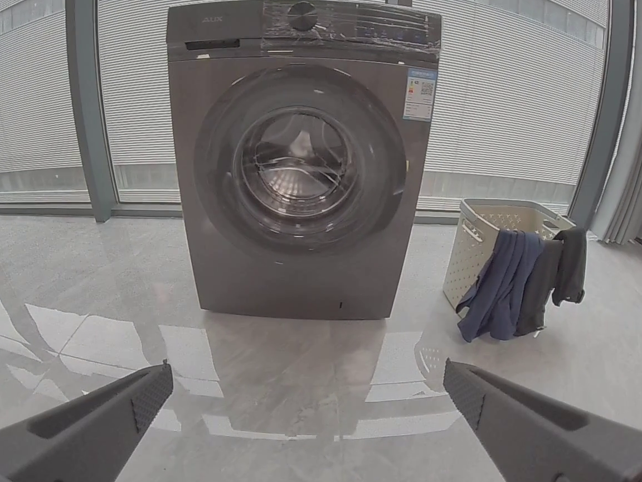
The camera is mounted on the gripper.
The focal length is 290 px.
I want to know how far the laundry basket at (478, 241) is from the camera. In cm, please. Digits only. 75.3
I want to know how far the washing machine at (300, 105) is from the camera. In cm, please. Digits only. 58.6
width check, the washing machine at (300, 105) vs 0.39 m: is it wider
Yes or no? yes
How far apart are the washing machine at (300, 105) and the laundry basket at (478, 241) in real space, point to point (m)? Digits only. 0.616
